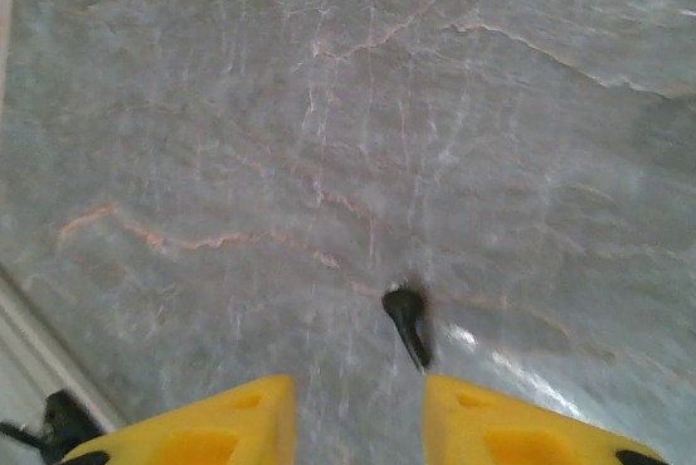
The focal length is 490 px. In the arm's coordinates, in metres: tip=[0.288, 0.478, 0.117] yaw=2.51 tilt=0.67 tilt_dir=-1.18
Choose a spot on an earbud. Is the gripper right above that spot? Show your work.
Earbud: at (404, 321)
Spot straight below the gripper: (509, 288)
Gap right in the image ≈ -0.036 m
Gap up in the image ≈ -0.017 m
Image right, in the arm's axes = (cos(yaw), sin(yaw)) = (cos(2.51), sin(2.51)) = (-0.807, 0.590)
Image up, in the arm's axes = (-sin(yaw), cos(yaw)) = (-0.590, -0.807)
Move = gap right · image right + gap up · image up = -0.036 · (-0.807, 0.590) + (-0.017) · (-0.590, -0.807) = (0.039, -0.008) m
Target = tip + move = (0.288, 0.478) + (0.039, -0.008) = (0.327, 0.470) m
Length of the move = √(0.039² + (-0.008)²) = 0.040 m
Lined up (within 0.02 m)? 0.040 ≥ 0.02, so no
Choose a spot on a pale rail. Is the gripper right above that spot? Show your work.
Pale rail: at (1, 294)
Spot straight below the gripper: (509, 288)
Gap right in the image ≈ -0.410 m
Gap up in the image ≈ -0.067 m
Image right, in the arm's axes = (cos(yaw), sin(yaw)) = (cos(2.51), sin(2.51)) = (-0.807, 0.590)
Image up, in the arm's axes = (-sin(yaw), cos(yaw)) = (-0.590, -0.807)
Move = gap right · image right + gap up · image up = -0.410 · (-0.807, 0.590) + (-0.067) · (-0.590, -0.807) = (0.370, -0.188) m
Target = tip + move = (0.288, 0.478) + (0.370, -0.188) = (0.658, 0.290) m
Length of the move = √(0.370² + (-0.188)²) = 0.415 m
Lined up (within 0.02 m)? 0.415 ≥ 0.02, so no
